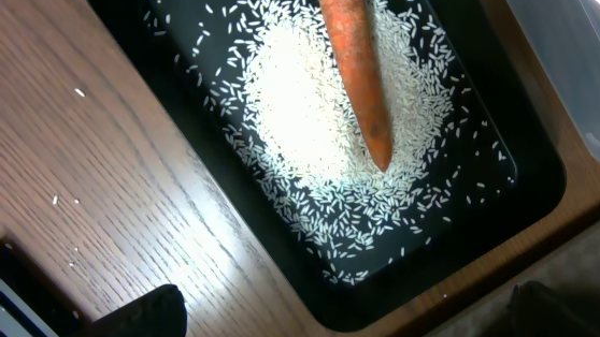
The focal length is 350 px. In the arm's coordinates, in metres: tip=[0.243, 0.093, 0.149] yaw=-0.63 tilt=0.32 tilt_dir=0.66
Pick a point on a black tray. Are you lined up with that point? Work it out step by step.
Black tray: at (347, 306)
Going straight down, the gripper lands at: (325, 194)
Error right in the picture ≈ 0.016 m
Error up in the picture ≈ -0.080 m
Picture right, in the arm's axes = (cos(yaw), sin(yaw)) = (cos(-0.63), sin(-0.63)) = (0.808, -0.589)
Picture up, in the arm's axes = (-sin(yaw), cos(yaw)) = (0.589, 0.808)
Move = error right · picture right + error up · picture up = 0.016 · (0.808, -0.589) + (-0.080) · (0.589, 0.808) = (-0.034, -0.074) m
New position = tip + move = (0.243, 0.093) + (-0.034, -0.074) = (0.209, 0.019) m
Distance to move = √((-0.034)² + (-0.074)²) = 0.081 m
Lined up (within 0.02 m)? 0.081 ≥ 0.02, so no
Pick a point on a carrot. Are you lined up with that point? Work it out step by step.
Carrot: at (342, 2)
Going straight down, the gripper lands at: (325, 194)
Error right in the picture ≈ 0.009 m
Error up in the picture ≈ 0.120 m
Picture right, in the arm's axes = (cos(yaw), sin(yaw)) = (cos(-0.63), sin(-0.63)) = (0.808, -0.589)
Picture up, in the arm's axes = (-sin(yaw), cos(yaw)) = (0.589, 0.808)
Move = error right · picture right + error up · picture up = 0.009 · (0.808, -0.589) + 0.120 · (0.589, 0.808) = (0.078, 0.092) m
New position = tip + move = (0.243, 0.093) + (0.078, 0.092) = (0.321, 0.185) m
Distance to move = √(0.078² + 0.092²) = 0.121 m
Lined up (within 0.02 m)? 0.121 ≥ 0.02, so no
